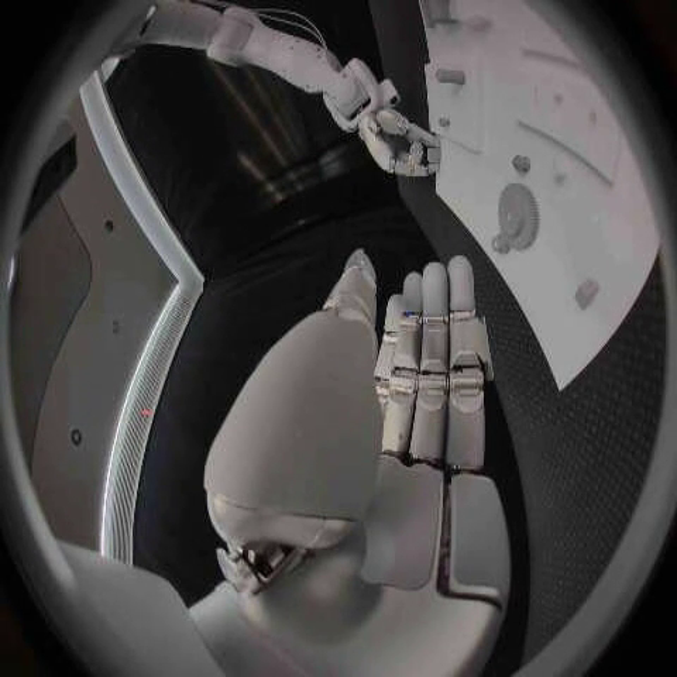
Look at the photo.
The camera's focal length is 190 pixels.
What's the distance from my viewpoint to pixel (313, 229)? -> 1.35 m
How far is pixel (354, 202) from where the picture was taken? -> 1.22 m
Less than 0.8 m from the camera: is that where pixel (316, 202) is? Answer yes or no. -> no
